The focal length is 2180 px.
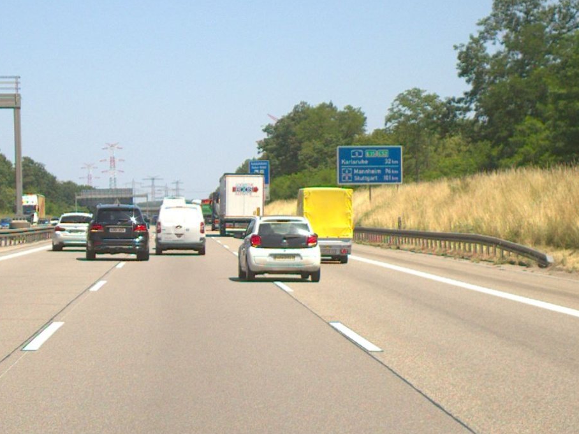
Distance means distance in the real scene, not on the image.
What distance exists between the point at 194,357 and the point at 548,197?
5861 cm

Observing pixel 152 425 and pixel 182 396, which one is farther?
pixel 182 396

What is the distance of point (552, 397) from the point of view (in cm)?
1757

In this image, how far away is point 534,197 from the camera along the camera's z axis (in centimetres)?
7960

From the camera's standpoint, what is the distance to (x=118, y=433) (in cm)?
1465

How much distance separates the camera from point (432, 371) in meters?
20.2

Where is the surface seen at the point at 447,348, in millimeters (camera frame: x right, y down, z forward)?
(1694, 1409, 23506)

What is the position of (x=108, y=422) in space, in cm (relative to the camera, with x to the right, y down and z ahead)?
(-127, 143, 1529)

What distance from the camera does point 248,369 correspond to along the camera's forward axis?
67.0 feet

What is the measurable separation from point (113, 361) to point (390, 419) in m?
6.26

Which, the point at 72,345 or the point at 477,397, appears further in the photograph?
the point at 72,345

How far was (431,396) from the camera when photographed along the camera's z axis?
17576mm

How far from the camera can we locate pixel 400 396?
1756cm

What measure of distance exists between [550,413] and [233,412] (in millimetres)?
2352

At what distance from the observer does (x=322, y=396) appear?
17.5 meters

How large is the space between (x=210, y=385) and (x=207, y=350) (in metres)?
4.50

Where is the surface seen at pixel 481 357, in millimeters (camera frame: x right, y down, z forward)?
(1932, 1412, 22128)

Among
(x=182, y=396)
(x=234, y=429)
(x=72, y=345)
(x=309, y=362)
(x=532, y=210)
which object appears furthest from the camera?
(x=532, y=210)

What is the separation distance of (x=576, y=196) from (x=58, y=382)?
170 ft

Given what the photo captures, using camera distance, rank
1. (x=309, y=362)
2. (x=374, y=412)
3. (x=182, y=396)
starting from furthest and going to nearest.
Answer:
(x=309, y=362) → (x=182, y=396) → (x=374, y=412)

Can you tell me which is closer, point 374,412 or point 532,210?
point 374,412

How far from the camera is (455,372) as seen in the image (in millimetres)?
20033

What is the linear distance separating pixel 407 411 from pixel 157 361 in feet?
17.4
